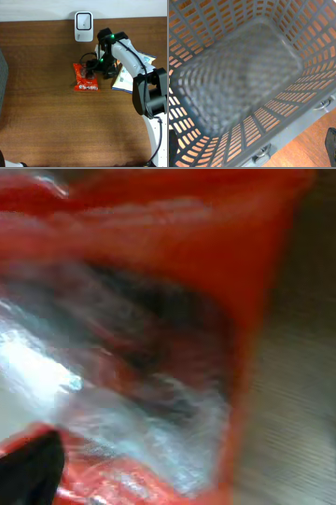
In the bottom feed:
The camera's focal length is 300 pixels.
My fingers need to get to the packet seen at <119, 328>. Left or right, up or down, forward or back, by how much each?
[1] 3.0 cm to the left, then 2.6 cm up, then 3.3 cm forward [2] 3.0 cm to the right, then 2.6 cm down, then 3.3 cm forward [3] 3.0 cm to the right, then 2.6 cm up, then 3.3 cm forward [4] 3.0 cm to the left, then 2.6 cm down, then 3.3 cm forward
1
